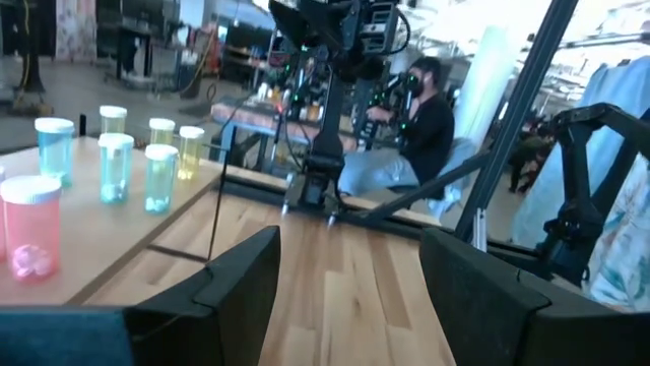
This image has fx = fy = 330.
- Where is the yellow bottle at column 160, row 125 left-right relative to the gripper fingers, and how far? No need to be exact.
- Left by 0.20 m
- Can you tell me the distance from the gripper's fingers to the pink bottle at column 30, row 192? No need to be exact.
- 0.19 m
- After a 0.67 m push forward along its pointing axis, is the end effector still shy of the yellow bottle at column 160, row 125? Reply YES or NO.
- NO
